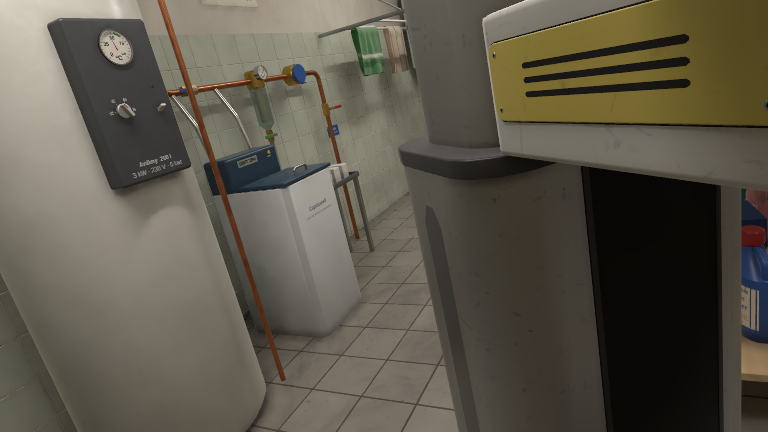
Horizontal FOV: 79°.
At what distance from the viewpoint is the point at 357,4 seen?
347.5 centimetres

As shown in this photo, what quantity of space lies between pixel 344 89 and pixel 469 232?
3.03 metres

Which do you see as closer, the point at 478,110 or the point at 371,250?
the point at 478,110

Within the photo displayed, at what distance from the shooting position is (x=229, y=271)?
2.23 metres

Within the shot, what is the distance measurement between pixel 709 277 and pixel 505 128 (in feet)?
0.86

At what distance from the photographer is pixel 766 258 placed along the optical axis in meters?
1.03

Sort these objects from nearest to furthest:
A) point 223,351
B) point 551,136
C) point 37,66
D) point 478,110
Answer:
point 551,136
point 478,110
point 37,66
point 223,351

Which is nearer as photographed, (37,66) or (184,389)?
(37,66)

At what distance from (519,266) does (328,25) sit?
3.10 metres

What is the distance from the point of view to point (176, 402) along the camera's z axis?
1.30m

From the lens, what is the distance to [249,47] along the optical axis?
2441 mm

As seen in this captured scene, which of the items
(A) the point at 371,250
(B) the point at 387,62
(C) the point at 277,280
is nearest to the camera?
(C) the point at 277,280

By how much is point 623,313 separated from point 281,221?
1.56 m

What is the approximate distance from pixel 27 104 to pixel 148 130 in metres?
0.25

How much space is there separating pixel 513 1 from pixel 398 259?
7.625 ft

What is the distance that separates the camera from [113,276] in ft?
3.87

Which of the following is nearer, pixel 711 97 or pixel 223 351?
pixel 711 97

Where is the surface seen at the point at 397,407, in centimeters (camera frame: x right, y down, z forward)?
(4.2, 59.7, 144.3)

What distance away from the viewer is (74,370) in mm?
1230

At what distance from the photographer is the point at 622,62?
0.20 m

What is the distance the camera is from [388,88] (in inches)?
151.24

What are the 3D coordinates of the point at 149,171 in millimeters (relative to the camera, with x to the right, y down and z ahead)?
(-603, -114, 1192)

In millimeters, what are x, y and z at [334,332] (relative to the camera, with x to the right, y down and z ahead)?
(-211, 497, 1977)
